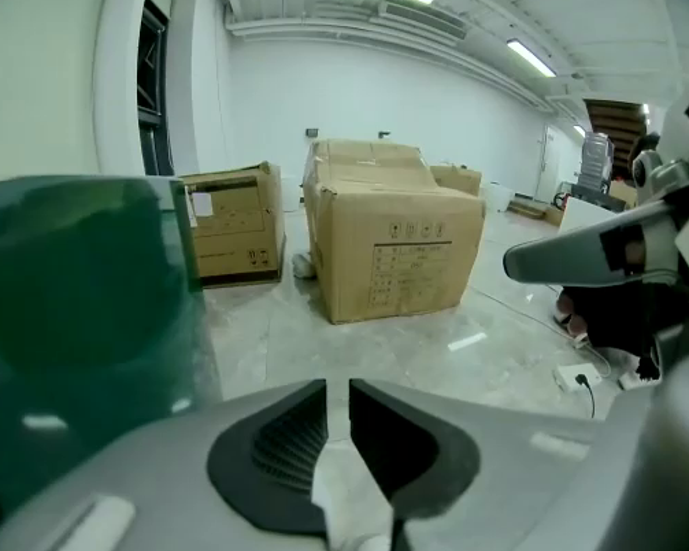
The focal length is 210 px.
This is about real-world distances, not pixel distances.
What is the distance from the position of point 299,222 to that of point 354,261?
61.62 inches

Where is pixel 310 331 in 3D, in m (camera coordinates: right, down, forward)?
(-0.118, 0.194, 0.701)

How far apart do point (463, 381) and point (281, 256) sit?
96.9 cm

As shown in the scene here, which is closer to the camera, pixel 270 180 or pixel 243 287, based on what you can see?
pixel 270 180

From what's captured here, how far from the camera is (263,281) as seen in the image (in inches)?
38.00

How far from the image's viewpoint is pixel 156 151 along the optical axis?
113.0cm

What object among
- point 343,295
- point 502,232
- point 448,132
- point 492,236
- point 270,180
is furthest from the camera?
point 448,132

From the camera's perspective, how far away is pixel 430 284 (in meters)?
0.722

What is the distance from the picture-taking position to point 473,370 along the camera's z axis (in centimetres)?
55.5

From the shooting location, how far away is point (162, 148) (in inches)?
44.84

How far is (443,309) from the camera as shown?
81.2cm

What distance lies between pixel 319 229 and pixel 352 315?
12.54 inches

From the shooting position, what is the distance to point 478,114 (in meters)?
2.889

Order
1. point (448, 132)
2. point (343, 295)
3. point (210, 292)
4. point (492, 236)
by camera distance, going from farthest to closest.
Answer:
point (448, 132) > point (492, 236) > point (210, 292) > point (343, 295)

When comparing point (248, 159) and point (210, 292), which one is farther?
point (248, 159)

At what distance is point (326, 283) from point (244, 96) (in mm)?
3016

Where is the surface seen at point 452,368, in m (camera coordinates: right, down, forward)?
(0.335, 0.282, 0.571)

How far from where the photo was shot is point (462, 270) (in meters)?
0.730

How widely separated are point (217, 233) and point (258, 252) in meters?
0.200

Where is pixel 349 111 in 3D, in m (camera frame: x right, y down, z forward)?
(0.104, -2.336, 2.535)

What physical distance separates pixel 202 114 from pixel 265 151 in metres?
1.281

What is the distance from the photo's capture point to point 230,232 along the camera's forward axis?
0.812m

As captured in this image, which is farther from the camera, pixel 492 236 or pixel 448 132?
pixel 448 132
